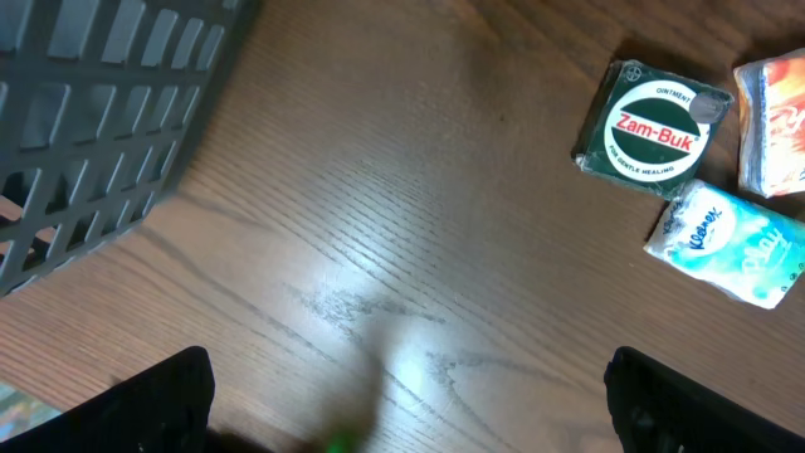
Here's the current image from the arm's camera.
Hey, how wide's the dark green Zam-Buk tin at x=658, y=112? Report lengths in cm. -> about 6.5 cm
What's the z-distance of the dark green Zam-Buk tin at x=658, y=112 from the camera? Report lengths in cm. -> about 22.6 cm
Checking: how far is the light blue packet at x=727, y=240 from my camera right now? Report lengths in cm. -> about 23.3 cm
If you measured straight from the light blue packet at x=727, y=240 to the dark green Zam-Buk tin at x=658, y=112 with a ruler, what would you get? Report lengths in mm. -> about 85 mm
